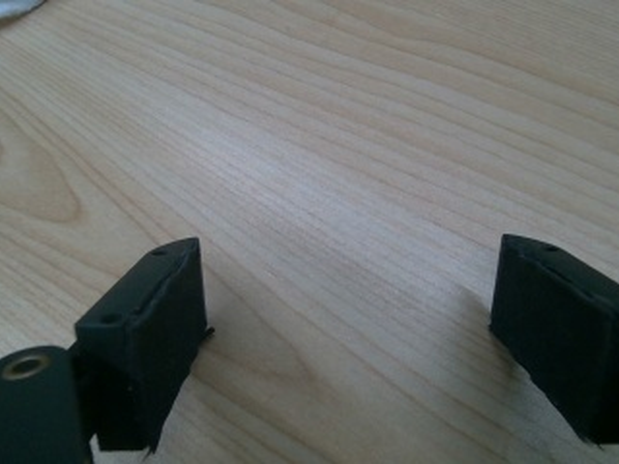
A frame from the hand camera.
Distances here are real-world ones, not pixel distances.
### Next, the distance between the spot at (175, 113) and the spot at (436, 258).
9.6 centimetres

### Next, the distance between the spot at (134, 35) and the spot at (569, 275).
16.7 centimetres

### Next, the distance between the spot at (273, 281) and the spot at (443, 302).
4.4 centimetres

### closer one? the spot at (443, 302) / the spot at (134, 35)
The spot at (443, 302)

